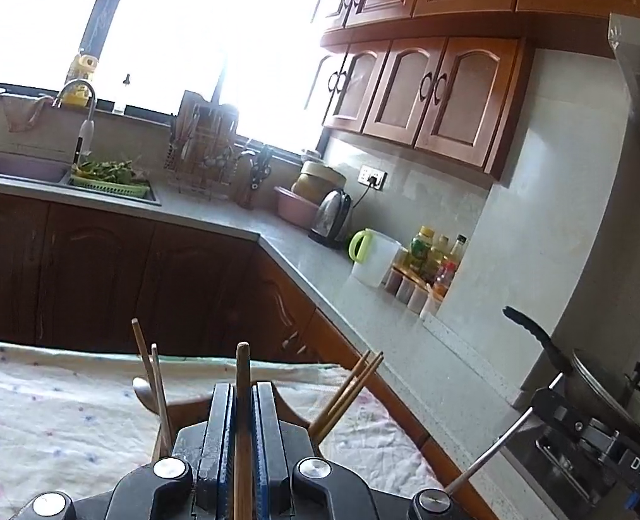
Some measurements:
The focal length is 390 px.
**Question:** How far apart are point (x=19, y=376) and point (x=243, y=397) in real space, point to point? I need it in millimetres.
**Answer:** About 451 millimetres.

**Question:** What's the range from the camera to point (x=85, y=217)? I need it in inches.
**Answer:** The camera is 40.8 inches from point (x=85, y=217).

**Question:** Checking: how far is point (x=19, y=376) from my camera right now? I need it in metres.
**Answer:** Somewhere near 0.372 metres.

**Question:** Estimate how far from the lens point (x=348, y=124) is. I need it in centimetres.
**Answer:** That's 149.5 centimetres.

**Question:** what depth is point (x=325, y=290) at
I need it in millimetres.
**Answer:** The depth is 1025 millimetres.

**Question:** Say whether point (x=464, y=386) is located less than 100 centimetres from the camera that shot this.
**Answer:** yes

